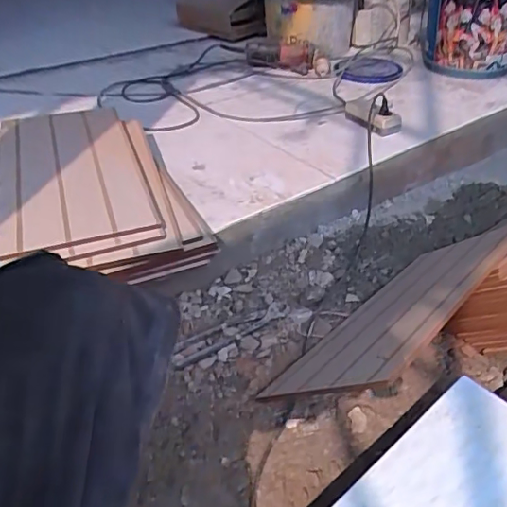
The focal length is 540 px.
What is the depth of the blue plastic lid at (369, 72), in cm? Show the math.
Edge pixels: (343, 70), (403, 70)
Actual span: about 17.2 cm
Apparent span = 403 - 343 = 60 px
Distance from the camera = focal length * actual span / apparent span = 540 * 17.2 / 60 = 154.8 cm
